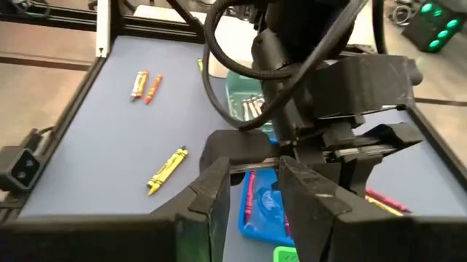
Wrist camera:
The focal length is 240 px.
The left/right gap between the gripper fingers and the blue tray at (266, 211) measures 4cm right.
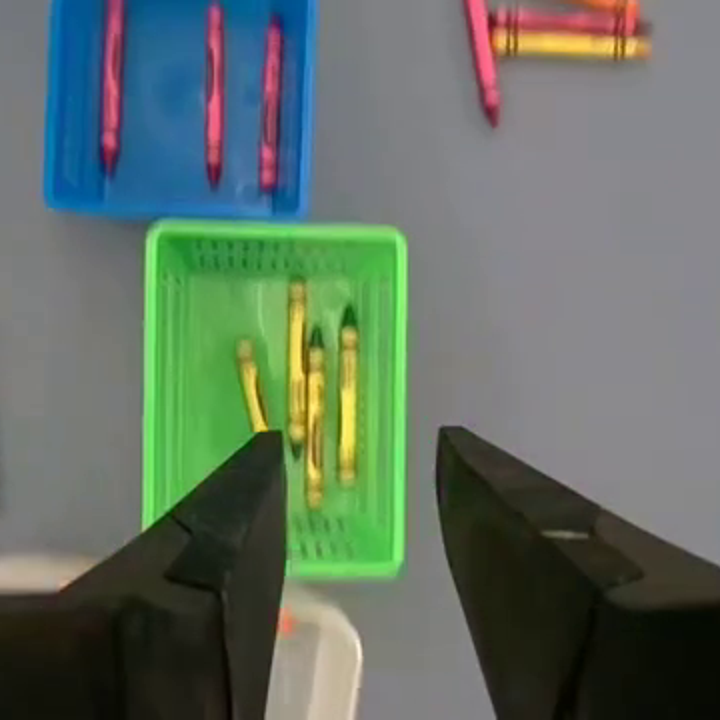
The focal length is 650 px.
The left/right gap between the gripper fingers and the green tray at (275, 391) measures 2cm left.
